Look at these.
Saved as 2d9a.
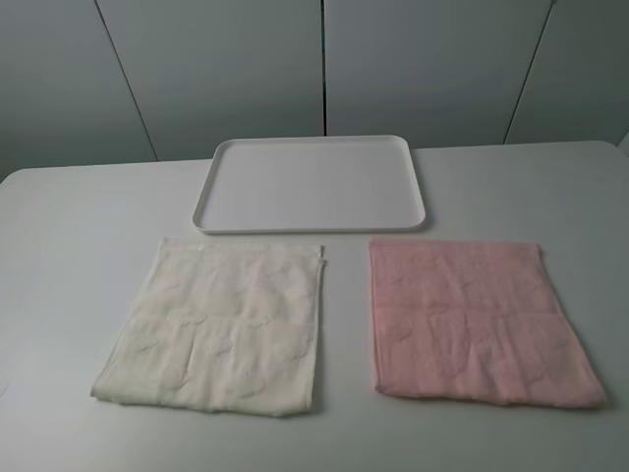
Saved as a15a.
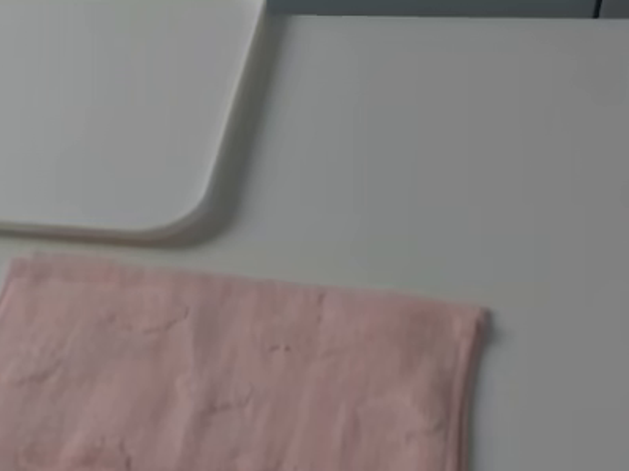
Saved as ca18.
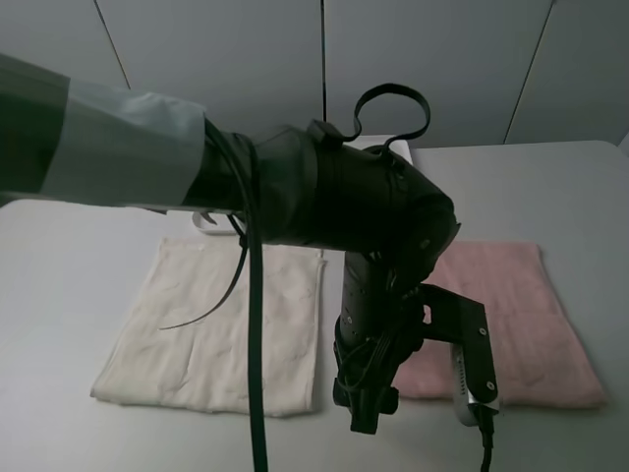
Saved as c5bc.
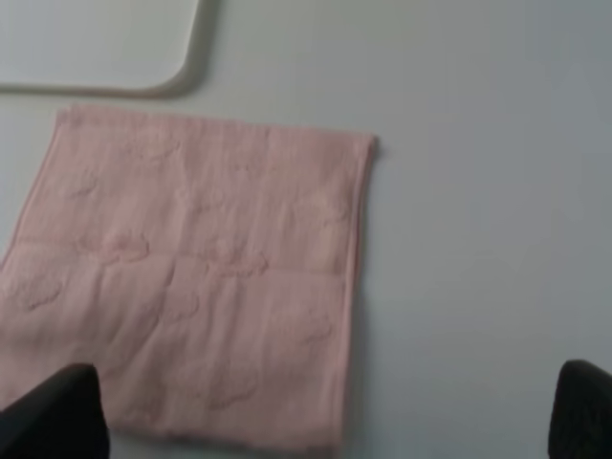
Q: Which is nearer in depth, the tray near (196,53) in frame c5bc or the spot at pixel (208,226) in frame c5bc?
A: The spot at pixel (208,226) in frame c5bc.
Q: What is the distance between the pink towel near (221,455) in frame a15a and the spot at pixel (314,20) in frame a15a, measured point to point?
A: 32.5 cm.
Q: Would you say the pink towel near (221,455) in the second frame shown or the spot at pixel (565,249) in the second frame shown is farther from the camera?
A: The spot at pixel (565,249) in the second frame shown.
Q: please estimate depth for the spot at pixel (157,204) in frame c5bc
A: 41.4 cm.
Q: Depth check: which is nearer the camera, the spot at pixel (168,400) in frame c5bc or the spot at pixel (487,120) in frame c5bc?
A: The spot at pixel (168,400) in frame c5bc.
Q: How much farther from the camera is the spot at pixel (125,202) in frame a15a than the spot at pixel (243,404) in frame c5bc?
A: 17.8 cm.
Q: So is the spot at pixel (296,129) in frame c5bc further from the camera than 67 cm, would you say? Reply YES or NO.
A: NO.
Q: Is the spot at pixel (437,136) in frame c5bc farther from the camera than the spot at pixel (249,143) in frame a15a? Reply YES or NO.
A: NO.
